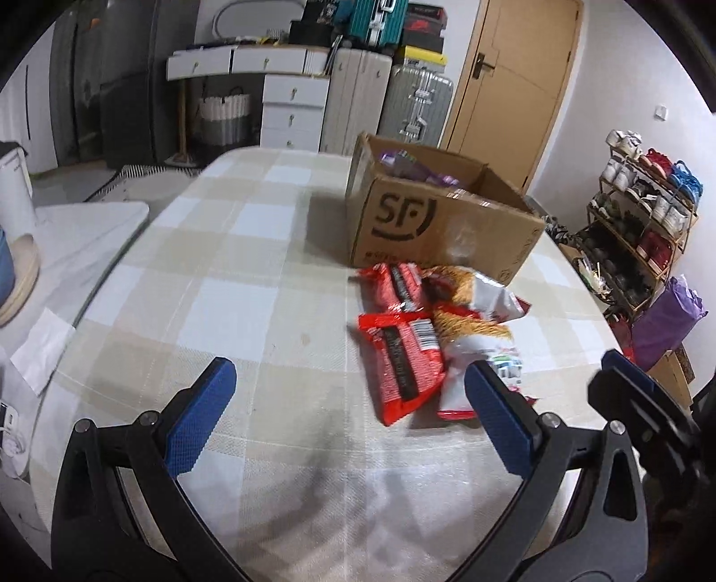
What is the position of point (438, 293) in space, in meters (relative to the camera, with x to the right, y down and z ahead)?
(0.078, 0.008, 0.242)

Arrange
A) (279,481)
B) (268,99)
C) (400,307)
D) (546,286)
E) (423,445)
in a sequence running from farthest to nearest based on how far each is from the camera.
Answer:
(268,99) → (546,286) → (400,307) → (423,445) → (279,481)

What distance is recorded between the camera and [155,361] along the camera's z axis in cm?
18.1

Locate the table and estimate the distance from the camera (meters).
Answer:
[232,278], 0.262 meters

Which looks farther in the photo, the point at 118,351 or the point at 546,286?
the point at 546,286

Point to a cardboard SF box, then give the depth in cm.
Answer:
(429, 220), 24.6 cm

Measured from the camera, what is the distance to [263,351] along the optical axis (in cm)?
21.4

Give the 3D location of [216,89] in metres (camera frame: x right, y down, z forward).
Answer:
(-0.864, -1.247, 1.294)

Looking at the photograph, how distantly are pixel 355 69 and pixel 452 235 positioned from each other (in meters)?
1.491

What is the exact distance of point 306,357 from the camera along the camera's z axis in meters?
0.219

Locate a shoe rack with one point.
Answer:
(637, 211)

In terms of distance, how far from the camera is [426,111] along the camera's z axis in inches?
53.64

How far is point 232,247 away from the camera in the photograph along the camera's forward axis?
0.293 meters

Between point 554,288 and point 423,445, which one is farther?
point 554,288

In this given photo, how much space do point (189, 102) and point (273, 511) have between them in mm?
2051

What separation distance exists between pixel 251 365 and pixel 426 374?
0.435ft

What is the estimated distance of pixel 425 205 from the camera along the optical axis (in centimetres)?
23.5

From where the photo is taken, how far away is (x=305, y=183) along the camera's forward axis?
1.399ft

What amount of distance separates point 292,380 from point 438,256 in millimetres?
185

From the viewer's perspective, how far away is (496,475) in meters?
0.165
